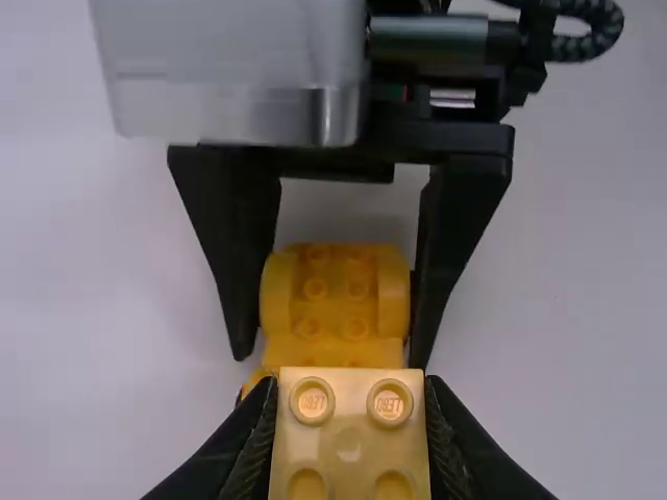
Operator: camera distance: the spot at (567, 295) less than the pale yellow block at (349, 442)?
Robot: no
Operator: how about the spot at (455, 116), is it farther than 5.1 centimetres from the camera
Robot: yes
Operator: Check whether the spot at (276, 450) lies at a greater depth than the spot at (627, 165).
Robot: no
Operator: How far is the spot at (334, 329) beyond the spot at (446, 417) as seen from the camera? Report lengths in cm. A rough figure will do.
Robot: 5
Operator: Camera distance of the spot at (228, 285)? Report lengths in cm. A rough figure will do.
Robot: 14
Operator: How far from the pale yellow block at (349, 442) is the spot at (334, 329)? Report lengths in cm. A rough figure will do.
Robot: 4
